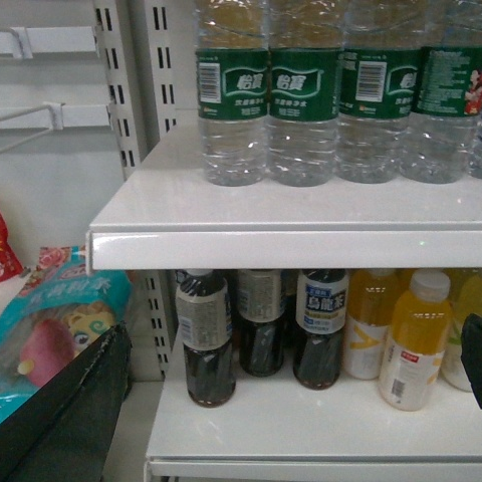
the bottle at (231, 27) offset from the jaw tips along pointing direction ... 0.29 metres
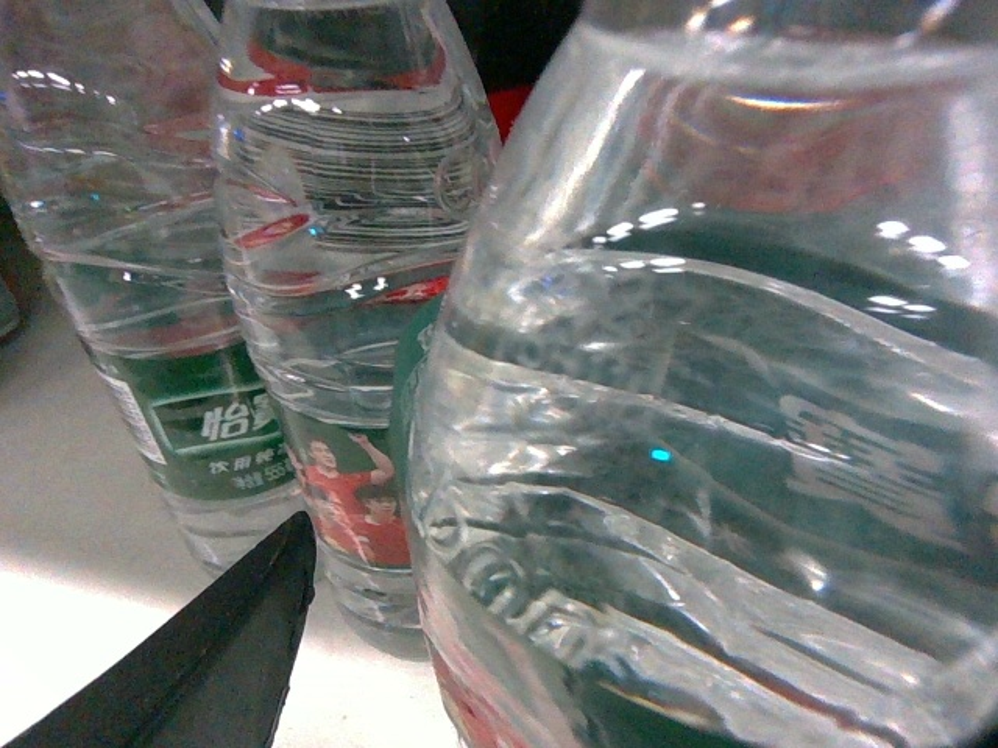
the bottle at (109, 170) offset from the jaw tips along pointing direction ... 0.07 metres
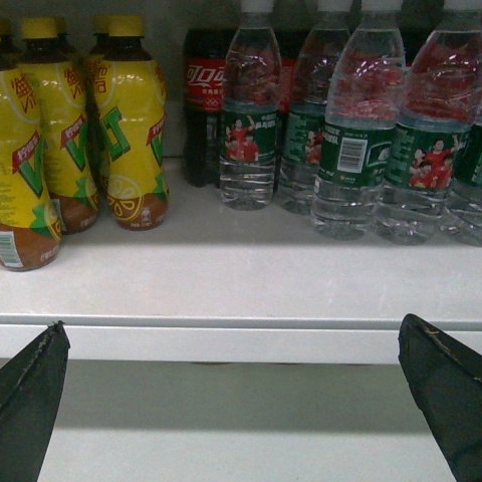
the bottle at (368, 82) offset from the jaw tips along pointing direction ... 0.30 metres
